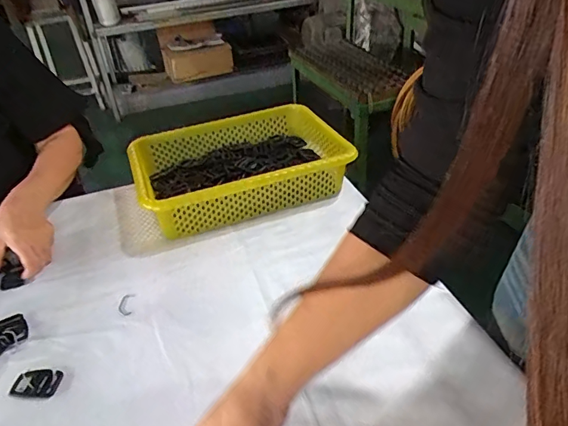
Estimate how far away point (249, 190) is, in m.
0.765
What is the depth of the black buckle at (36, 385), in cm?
52.4
